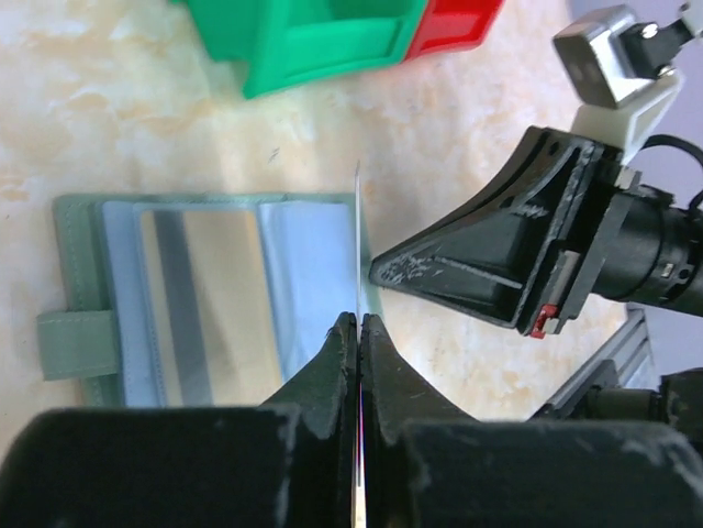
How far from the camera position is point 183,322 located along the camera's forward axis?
0.604ft

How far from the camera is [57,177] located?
0.170 metres

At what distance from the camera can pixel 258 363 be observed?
208 mm

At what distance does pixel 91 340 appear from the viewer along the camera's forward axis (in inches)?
6.29

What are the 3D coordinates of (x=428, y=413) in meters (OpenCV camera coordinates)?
(0.013, 0.024, 0.077)

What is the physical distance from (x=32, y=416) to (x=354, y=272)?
15.7cm

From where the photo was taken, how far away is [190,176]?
207 mm

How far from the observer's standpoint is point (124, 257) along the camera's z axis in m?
0.172

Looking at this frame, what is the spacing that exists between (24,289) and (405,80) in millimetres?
270

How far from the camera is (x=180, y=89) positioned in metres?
0.209

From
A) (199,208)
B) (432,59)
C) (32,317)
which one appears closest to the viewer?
(32,317)

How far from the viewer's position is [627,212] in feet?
0.708

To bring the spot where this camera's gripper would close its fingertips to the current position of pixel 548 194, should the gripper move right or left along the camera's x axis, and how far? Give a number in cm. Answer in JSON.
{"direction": "right", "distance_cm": 9.4}

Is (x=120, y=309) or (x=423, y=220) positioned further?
(x=423, y=220)

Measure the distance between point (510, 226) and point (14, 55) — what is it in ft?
0.713

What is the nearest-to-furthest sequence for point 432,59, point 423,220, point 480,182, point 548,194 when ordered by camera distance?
point 548,194
point 423,220
point 432,59
point 480,182

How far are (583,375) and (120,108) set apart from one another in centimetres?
51.3

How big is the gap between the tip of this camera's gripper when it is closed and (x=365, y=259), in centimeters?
13.2

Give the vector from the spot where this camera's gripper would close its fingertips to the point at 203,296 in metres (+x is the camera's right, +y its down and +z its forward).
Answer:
(-0.062, -0.006, 0.043)

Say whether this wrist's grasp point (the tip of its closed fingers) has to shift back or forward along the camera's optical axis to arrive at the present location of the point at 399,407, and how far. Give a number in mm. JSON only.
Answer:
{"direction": "back", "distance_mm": 71}

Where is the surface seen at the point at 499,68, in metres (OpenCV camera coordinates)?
(0.144, -0.190, 0.458)

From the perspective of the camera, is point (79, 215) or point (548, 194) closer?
point (79, 215)

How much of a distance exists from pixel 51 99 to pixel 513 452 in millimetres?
197

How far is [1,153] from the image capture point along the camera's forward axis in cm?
15.8

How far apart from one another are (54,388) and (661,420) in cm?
48.8

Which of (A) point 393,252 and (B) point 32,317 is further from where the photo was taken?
(A) point 393,252

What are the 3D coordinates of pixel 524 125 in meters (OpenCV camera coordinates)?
(0.179, -0.143, 0.486)
